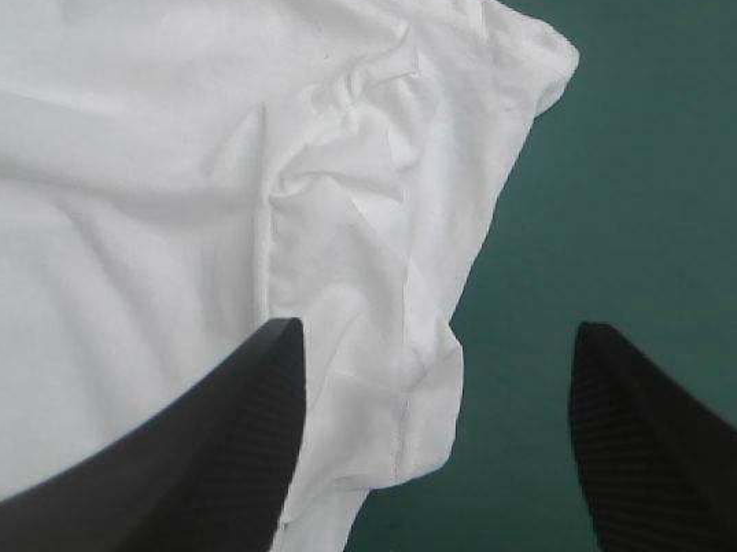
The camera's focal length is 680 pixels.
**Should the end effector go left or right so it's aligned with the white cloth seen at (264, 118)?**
left

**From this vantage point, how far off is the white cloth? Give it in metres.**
0.280 metres

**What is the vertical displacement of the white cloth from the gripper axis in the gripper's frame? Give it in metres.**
up: 0.002 metres

